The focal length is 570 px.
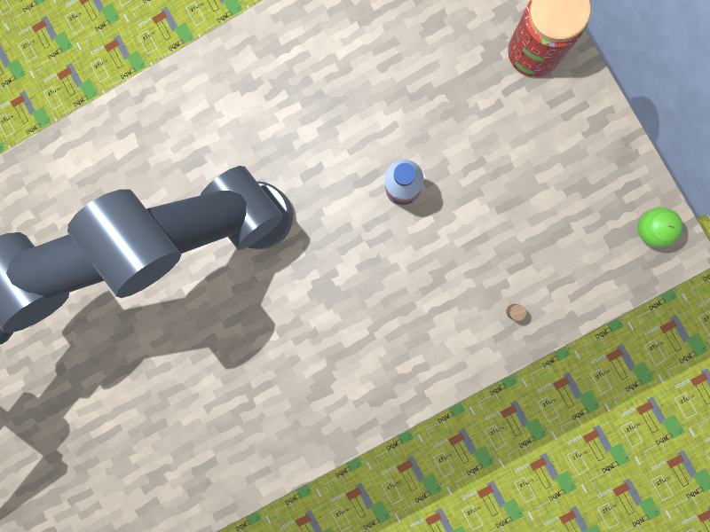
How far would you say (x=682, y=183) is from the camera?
4.694 feet

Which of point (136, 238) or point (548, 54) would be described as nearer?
point (136, 238)

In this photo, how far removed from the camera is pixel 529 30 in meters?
0.792

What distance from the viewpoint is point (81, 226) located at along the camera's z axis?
1.958 ft

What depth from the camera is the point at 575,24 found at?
76.8 centimetres

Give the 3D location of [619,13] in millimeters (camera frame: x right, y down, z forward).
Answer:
(605, -577, 1311)

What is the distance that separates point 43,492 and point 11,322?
0.453 m

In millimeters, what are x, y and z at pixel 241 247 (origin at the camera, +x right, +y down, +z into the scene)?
(-162, -26, 822)

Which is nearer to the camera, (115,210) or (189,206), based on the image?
(115,210)

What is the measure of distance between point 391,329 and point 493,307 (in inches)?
6.54

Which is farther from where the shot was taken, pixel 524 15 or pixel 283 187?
pixel 283 187

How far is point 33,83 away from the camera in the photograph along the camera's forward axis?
1.626 metres

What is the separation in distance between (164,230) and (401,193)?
0.338 meters

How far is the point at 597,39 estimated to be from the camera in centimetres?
145.4

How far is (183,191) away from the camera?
950mm

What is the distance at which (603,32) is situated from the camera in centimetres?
141.1

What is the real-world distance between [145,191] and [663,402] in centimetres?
135.9
